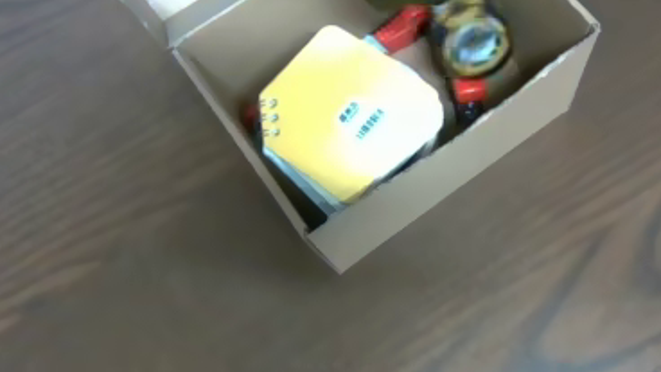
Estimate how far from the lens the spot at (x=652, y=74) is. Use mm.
About 383 mm from the camera.
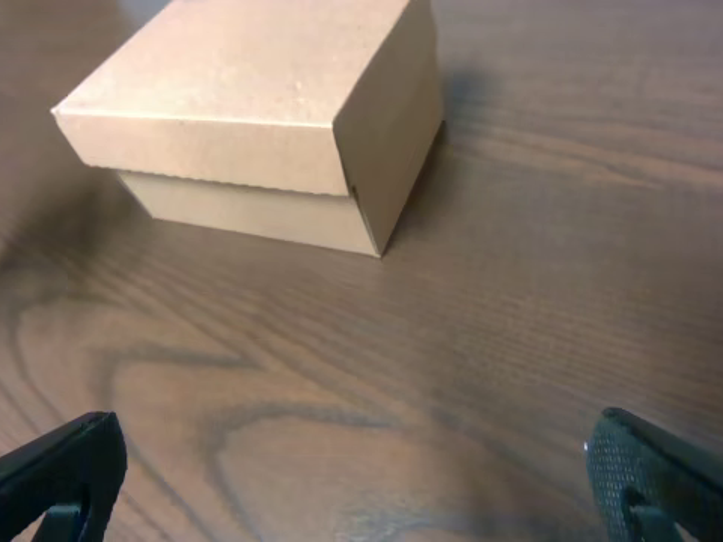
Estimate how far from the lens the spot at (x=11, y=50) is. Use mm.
About 691 mm from the camera.
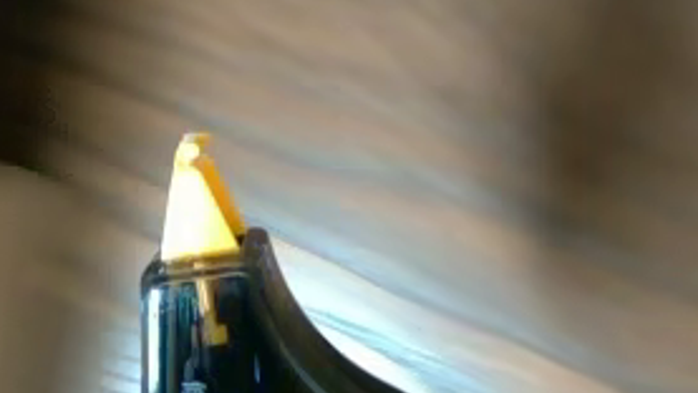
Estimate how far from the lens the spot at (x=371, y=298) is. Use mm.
About 201 mm from the camera.
